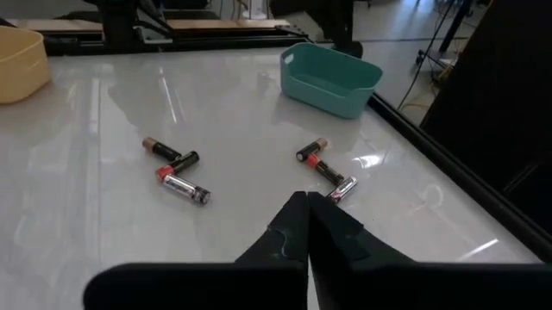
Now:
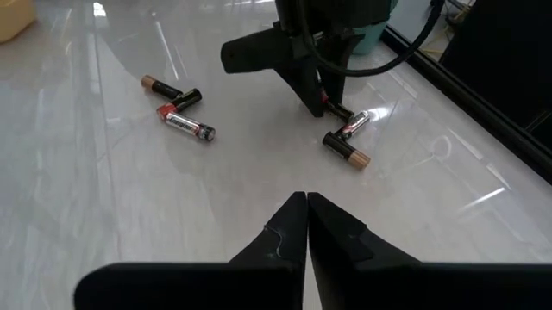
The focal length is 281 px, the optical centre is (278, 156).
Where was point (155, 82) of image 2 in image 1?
[156, 143]
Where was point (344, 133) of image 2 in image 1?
[333, 198]
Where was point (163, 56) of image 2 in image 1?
[165, 116]
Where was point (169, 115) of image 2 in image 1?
[167, 178]
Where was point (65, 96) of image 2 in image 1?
[69, 154]
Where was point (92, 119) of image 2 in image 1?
[92, 178]
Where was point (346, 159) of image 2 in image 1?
hidden
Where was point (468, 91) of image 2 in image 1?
[450, 157]
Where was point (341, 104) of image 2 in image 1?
[331, 168]
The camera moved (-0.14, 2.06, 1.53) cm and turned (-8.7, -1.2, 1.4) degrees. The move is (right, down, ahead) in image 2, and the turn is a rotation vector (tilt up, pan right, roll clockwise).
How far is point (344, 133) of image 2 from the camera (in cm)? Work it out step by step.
In image 1: (333, 198)
Lens distortion: small
With the camera's turn undone = (333, 198) rotated by (8.7, 1.2, -1.4) degrees = (339, 154)
Parallax in y = 154 - 133 = 21 px
Pixels from centre = 154 - 156 = -2 px
Depth = (focal length * move down - pixels from centre * move ahead) / parallax = (281 * 2.06 - (-2) * 1.53) / 21 = (578.86 - (-3.06)) / 21 = 581.92 / 21 = 27.7 cm
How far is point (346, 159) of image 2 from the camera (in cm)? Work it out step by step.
In image 1: hidden, so can't triangulate
Estimated depth ~ 27.1 cm
